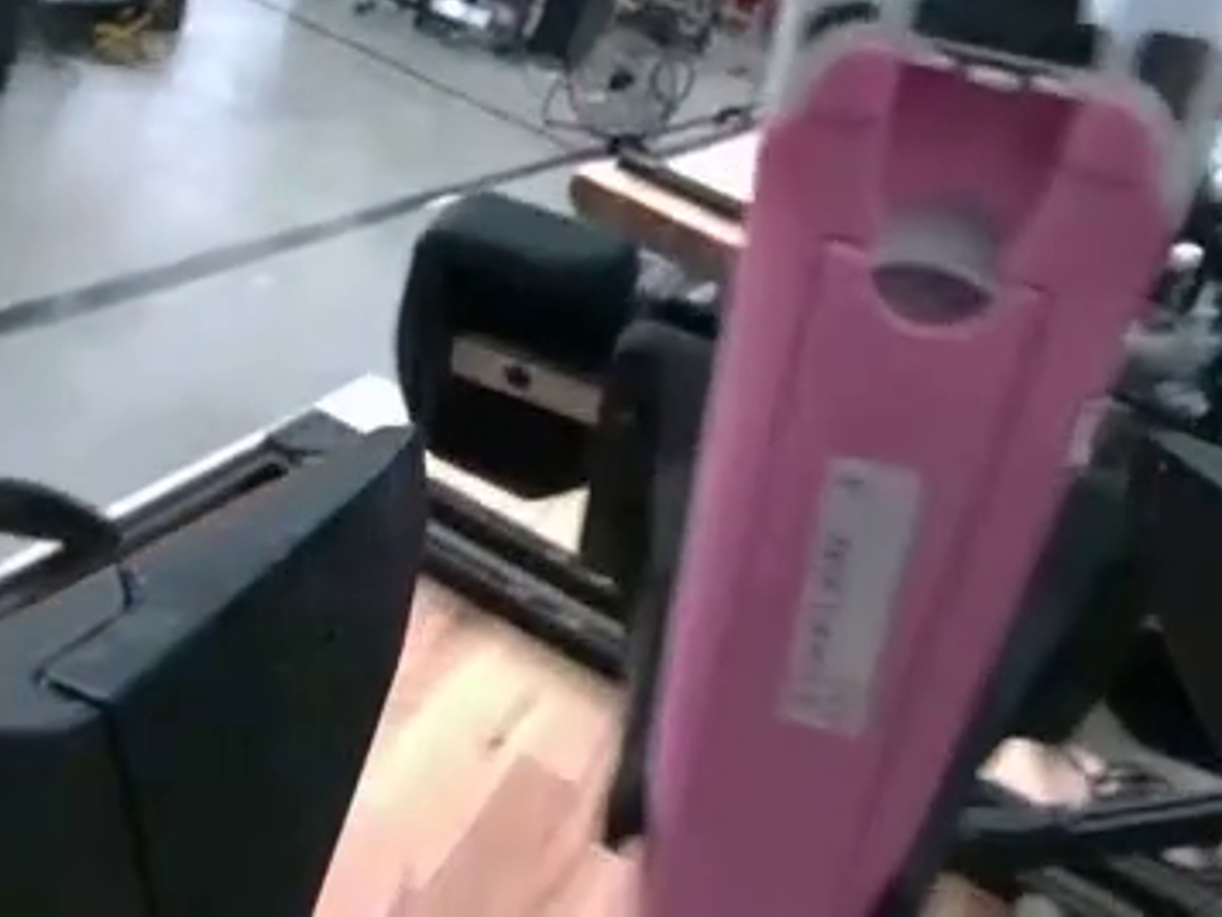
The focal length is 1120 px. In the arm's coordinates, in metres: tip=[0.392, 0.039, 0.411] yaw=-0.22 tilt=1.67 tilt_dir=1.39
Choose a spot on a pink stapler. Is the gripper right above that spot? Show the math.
Pink stapler: at (914, 334)
Where the gripper would land: (782, 501)
Error right in the image ≈ 0.005 m
Error up in the image ≈ -0.002 m
Image right, in the arm's axes = (cos(yaw), sin(yaw)) = (cos(-0.22), sin(-0.22)) = (0.976, -0.218)
Image up, in the arm's axes = (-sin(yaw), cos(yaw)) = (0.218, 0.976)
Move = error right × image right + error up × image up = 0.005 × (0.976, -0.218) + (-0.002) × (0.218, 0.976) = (0.004, -0.003) m
New position = tip + move = (0.392, 0.039) + (0.004, -0.003) = (0.396, 0.036) m
Length of the move = √(0.004² + (-0.003)²) = 0.005 m
Lined up (within 0.02 m)? 0.005 < 0.02, so yes
